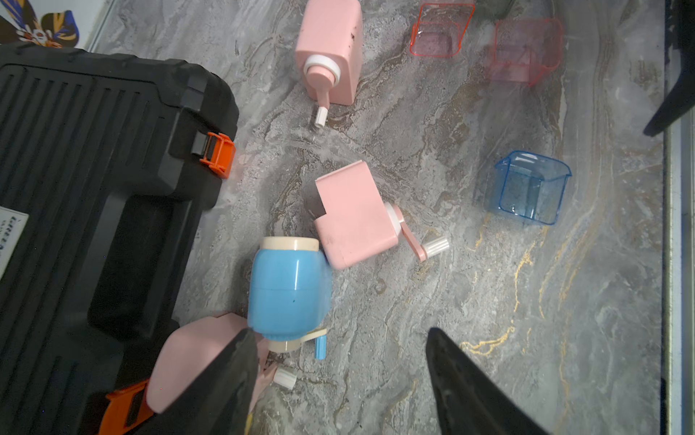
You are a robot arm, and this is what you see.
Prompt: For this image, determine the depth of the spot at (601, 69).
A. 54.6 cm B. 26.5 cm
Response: B

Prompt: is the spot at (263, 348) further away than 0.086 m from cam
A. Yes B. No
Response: A

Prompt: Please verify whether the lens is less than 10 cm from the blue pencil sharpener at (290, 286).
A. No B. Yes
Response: A

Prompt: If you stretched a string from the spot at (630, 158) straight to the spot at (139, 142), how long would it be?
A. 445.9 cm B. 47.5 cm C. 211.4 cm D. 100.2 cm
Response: B

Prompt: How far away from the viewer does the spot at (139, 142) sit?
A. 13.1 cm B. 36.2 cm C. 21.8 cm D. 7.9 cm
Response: C

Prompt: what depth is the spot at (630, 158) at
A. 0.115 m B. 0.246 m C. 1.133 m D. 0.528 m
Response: B

